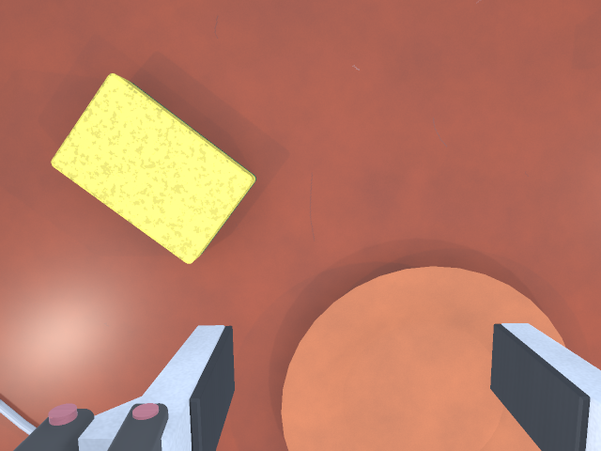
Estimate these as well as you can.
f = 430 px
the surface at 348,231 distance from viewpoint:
0.313 m
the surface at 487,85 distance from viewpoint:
0.299 m
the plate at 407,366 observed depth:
0.323 m
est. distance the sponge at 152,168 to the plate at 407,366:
0.233 m
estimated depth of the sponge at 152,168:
0.278 m
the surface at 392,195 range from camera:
0.310 m
